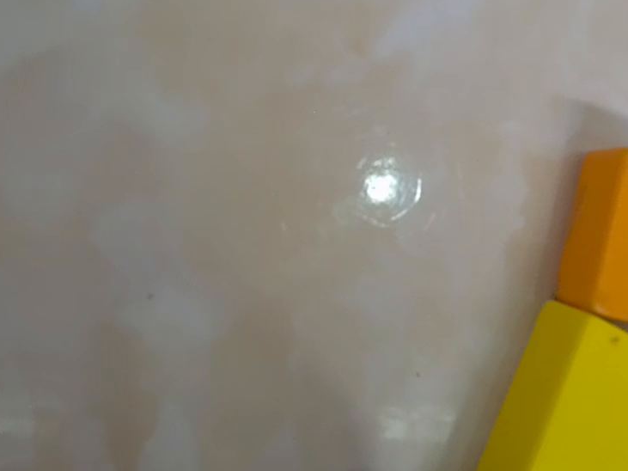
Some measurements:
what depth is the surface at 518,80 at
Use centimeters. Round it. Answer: 10 cm
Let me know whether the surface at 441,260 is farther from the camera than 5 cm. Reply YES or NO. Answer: YES
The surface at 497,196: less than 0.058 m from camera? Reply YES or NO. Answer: NO
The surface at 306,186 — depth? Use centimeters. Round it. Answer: 10 cm
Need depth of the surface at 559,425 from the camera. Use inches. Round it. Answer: 4 in
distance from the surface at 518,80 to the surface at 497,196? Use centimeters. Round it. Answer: 2 cm
